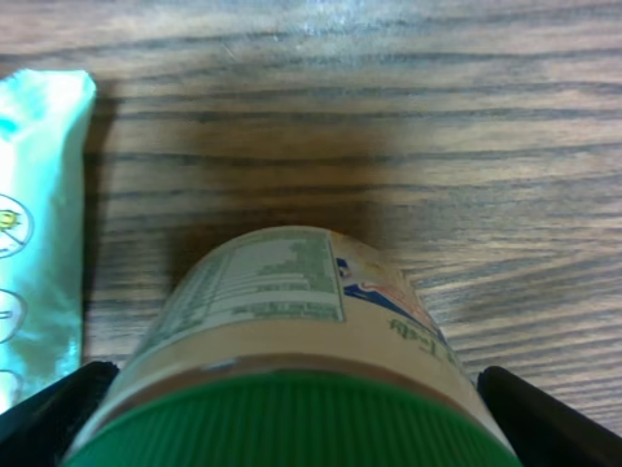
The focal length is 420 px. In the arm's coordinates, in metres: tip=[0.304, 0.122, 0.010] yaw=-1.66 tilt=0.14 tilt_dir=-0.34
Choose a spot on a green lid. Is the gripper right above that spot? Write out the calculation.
Green lid: at (281, 417)
Going straight down, the gripper lands at: (296, 341)
Gap right in the image ≈ -0.003 m
Gap up in the image ≈ 0.025 m (as if seen from straight overhead; perspective puts the point's pixel below the landing spot)
Image right, in the arm's axes = (cos(yaw), sin(yaw)) = (cos(-1.66), sin(-1.66)) = (-0.089, -0.996)
Image up, in the arm's axes = (-sin(yaw), cos(yaw)) = (0.996, -0.089)
Move = gap right · image right + gap up · image up = -0.003 · (-0.089, -0.996) + 0.025 · (0.996, -0.089) = (0.025, 0.001) m
Goal = tip + move = (0.304, 0.122) + (0.025, 0.001) = (0.329, 0.123) m
Distance to move = √(0.025² + 0.001²) = 0.025 m
Lined up (within 0.02 m)? 0.025 ≥ 0.02, so no
